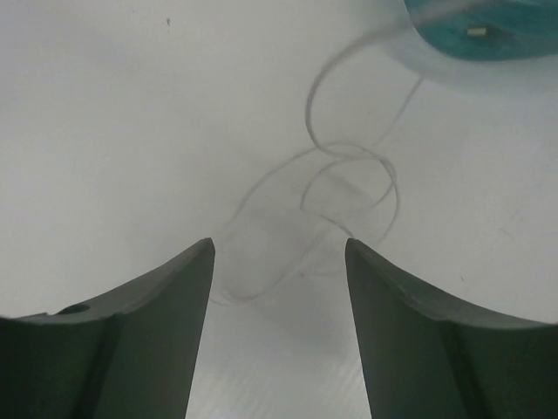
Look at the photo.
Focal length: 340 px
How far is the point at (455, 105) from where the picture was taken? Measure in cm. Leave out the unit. 24.7
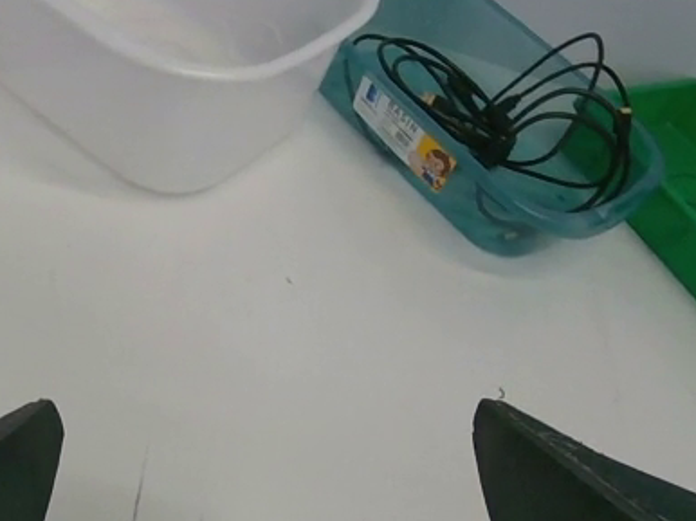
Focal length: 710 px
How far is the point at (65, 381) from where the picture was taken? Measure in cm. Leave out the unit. 45.3
